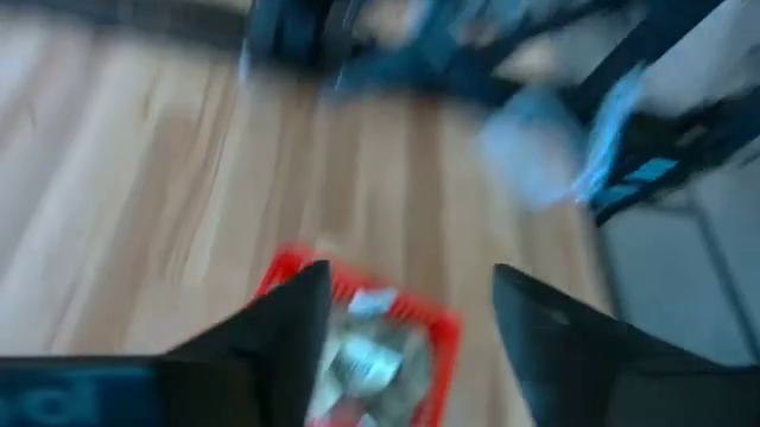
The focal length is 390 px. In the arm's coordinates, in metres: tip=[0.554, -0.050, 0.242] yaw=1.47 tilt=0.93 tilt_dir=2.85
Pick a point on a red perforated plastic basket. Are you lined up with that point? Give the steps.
Red perforated plastic basket: at (412, 310)
Where the gripper would land if lowered vertically: (328, 386)
Offset right in the image ≈ 0.061 m
Offset up in the image ≈ 0.056 m
Image right, in the arm's axes = (cos(yaw), sin(yaw)) = (cos(1.47), sin(1.47)) = (0.101, 0.995)
Image up, in the arm's axes = (-sin(yaw), cos(yaw)) = (-0.995, 0.101)
Move = offset right × image right + offset up × image up = 0.061 × (0.101, 0.995) + 0.056 × (-0.995, 0.101) = (-0.050, 0.066) m
Goal = tip + move = (0.554, -0.050) + (-0.050, 0.066) = (0.504, 0.016) m
Length of the move = √((-0.050)² + 0.066²) = 0.083 m
Lined up (within 0.02 m)? 0.083 ≥ 0.02, so no
